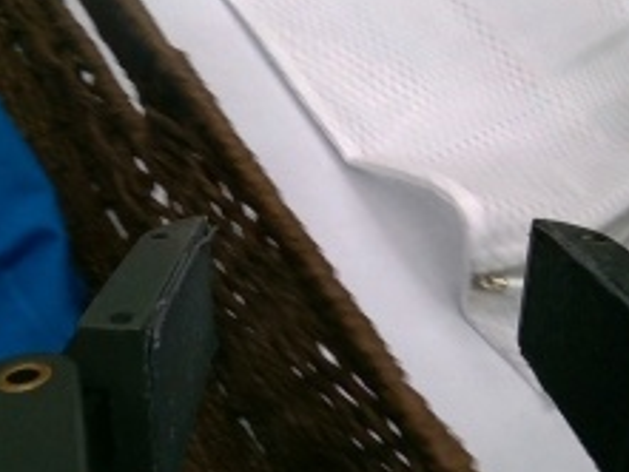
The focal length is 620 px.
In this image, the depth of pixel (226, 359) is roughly 23.4 cm.
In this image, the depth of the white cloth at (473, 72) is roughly 37.1 cm.
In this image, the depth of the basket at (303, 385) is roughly 19.0 cm.
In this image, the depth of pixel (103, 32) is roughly 20.4 cm.
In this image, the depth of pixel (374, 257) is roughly 29.9 cm.
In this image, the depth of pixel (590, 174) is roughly 34.0 cm.
